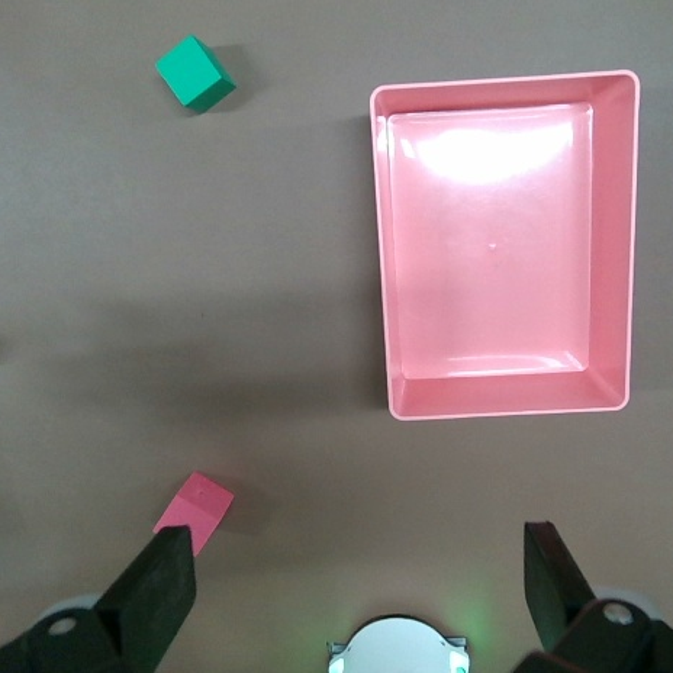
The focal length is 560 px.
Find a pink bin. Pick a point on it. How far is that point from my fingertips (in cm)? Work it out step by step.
Where the fingertips would meet: pixel (359, 531), depth ≈ 16.4 cm
Pink bin: pixel (504, 176), depth ≈ 61.0 cm
Forward = object depth − fingertip depth = 61.0 − 16.4 = 44.6 cm
Right of the fingertips ≈ 12.8 cm
Down from the fingertips ≈ -22.4 cm
Straight-line distance = √(forward² + right² + down²) = √(44.6² + 12.8² + (-22.4)²) = 51.5 cm
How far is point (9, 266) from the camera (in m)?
0.649
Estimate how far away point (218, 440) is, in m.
0.693
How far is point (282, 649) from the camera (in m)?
0.762
